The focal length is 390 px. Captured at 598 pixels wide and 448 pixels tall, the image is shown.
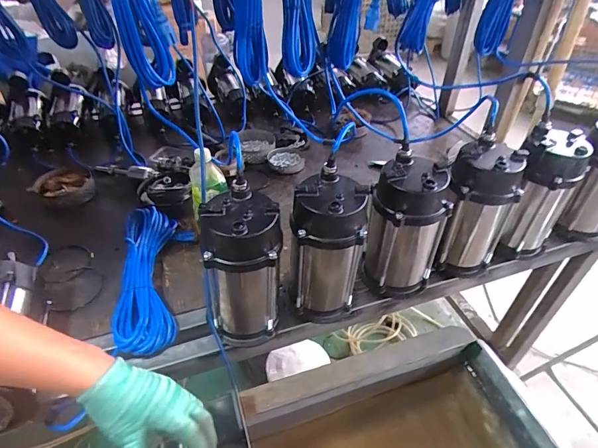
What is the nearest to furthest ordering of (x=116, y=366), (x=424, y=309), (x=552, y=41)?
(x=116, y=366) < (x=552, y=41) < (x=424, y=309)

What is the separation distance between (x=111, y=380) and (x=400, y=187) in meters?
0.480

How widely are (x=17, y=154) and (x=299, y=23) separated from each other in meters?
0.899

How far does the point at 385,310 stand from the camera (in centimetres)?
77.0

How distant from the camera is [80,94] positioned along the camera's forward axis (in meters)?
1.162

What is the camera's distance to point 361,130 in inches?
46.82

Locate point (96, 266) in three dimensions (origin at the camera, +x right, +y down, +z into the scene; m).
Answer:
(-0.419, 0.087, 0.803)

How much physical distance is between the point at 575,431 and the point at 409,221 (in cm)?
126.9

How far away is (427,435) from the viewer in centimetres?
72.1

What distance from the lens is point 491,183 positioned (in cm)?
65.7

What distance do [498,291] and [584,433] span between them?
1.716 ft

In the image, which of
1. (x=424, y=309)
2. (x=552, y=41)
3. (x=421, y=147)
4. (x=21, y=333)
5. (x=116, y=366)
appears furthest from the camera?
(x=424, y=309)

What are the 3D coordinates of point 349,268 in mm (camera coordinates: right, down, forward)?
(83, 73, 643)

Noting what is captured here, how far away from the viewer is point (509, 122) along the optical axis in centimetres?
108.5

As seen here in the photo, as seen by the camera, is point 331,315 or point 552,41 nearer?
point 331,315

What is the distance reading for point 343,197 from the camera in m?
0.586

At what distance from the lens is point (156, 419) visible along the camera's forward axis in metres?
0.429

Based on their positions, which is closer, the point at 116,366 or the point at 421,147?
the point at 116,366

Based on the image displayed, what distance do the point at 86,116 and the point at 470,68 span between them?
1220 mm

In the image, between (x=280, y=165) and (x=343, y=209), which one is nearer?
(x=343, y=209)

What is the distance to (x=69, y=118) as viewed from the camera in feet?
3.579

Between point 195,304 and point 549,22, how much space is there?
1051 mm

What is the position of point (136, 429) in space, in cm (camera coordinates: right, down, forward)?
(-17.8, 22.4, 42.4)
